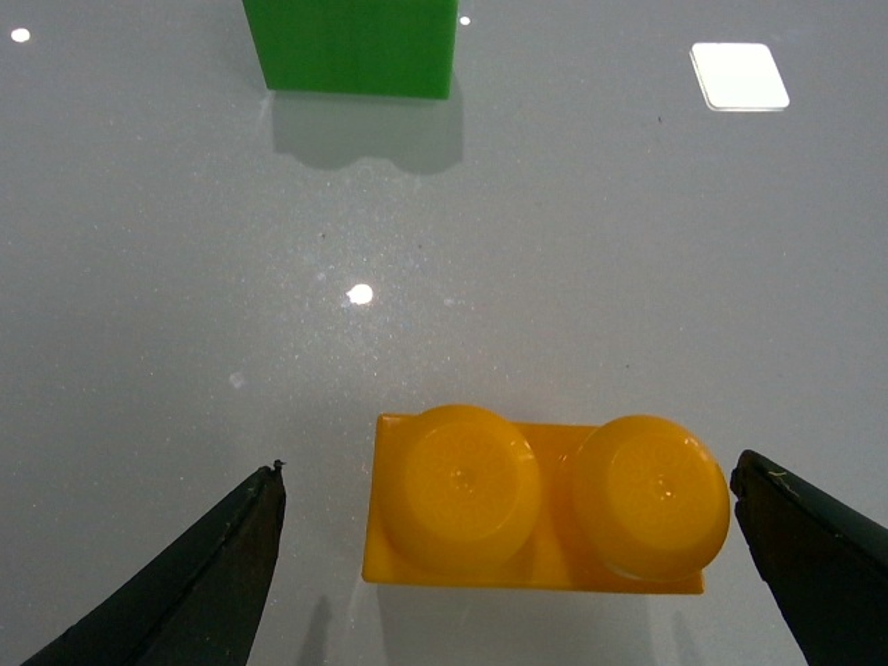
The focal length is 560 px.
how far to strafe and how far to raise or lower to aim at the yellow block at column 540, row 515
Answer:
Right: 0.8 centimeters, down: 0.4 centimeters.
